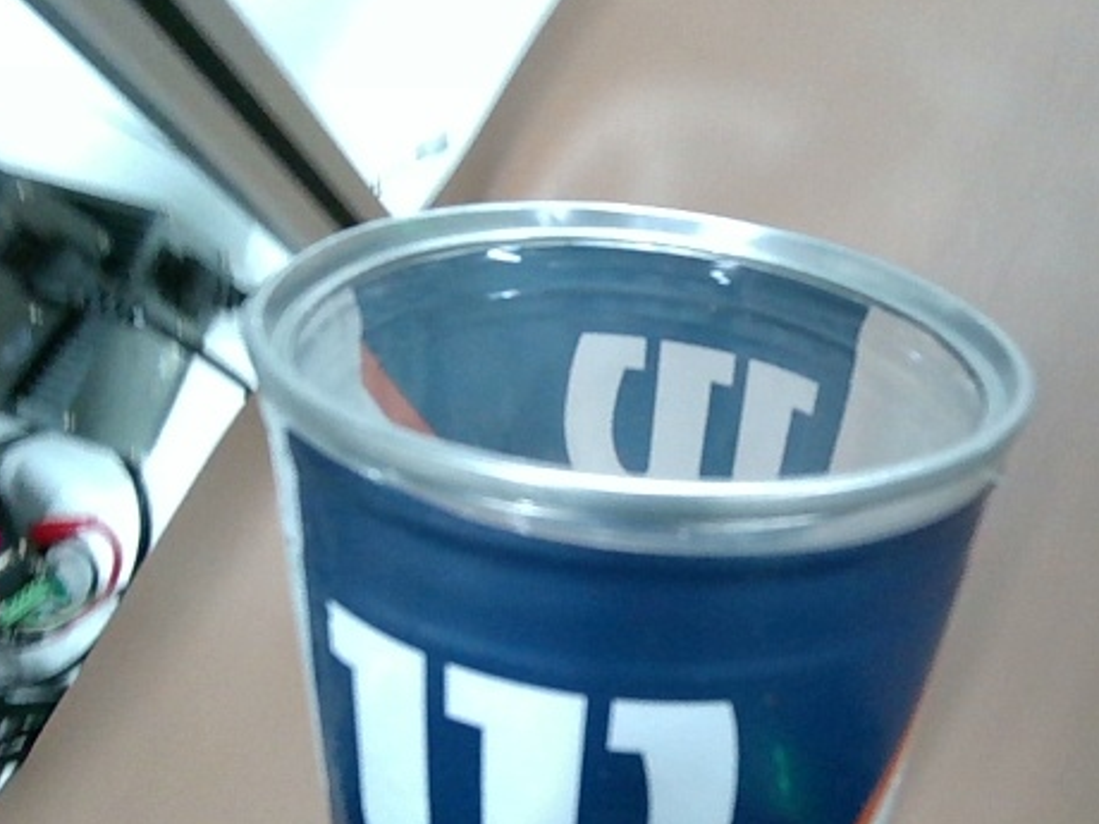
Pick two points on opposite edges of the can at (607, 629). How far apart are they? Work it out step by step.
Real size ≈ 6.2 cm
Edge pixels: (302, 629), (942, 629)
Size in pixels = 942 - 302 = 640 px
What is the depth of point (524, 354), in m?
0.133
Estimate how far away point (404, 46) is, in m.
0.495
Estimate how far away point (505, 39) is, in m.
0.485
